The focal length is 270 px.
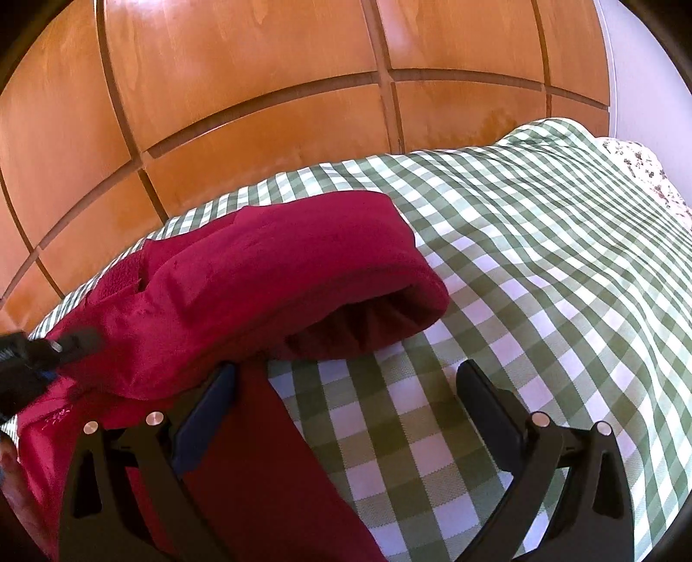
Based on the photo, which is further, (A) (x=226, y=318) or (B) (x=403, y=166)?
(B) (x=403, y=166)

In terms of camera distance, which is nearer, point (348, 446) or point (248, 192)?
point (348, 446)

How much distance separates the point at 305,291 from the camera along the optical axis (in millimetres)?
102

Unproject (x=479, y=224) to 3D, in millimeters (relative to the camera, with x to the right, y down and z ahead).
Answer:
(117, -56, 201)

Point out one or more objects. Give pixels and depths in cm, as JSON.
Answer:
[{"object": "garment", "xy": [268, 267], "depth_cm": 11.0}, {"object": "checked cloth", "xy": [540, 267], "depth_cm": 15.6}]

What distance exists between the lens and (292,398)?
4.84 inches

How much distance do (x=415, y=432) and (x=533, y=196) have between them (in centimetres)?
27.3

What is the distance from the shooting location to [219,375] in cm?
10.0

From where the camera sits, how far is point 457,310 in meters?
0.141

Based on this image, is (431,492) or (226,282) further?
(226,282)

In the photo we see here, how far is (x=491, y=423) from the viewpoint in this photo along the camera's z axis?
0.074 m

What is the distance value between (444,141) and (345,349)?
42.0 centimetres

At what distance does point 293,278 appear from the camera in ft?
0.347

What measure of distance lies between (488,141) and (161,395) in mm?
578

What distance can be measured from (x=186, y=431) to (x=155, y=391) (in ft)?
0.242

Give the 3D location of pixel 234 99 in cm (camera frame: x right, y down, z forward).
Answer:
(-15.3, -26.8, 27.7)

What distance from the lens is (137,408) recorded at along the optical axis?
0.378 feet

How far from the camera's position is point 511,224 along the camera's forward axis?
0.651 ft
